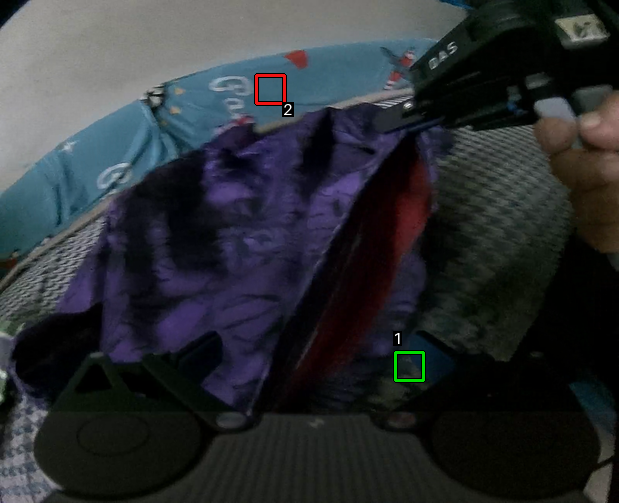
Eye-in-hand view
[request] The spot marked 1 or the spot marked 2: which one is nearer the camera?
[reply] spot marked 1
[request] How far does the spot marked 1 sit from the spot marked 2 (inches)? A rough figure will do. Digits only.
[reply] 23
